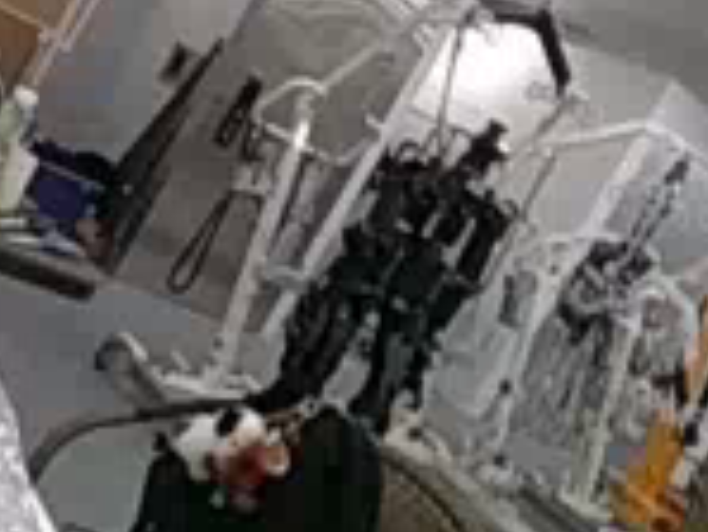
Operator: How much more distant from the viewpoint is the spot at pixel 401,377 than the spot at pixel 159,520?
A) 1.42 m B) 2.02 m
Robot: B
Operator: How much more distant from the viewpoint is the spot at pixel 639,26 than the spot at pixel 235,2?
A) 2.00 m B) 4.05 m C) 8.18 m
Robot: A
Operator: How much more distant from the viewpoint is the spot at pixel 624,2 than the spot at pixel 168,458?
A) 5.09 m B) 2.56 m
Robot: A
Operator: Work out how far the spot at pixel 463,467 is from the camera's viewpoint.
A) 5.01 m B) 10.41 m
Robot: A
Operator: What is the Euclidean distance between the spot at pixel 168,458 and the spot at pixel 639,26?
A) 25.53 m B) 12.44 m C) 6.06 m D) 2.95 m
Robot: C
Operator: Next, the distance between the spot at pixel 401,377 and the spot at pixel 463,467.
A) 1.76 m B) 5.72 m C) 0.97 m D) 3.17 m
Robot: A
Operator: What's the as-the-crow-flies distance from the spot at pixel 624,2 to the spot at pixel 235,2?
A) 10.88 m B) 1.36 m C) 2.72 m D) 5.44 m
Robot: C
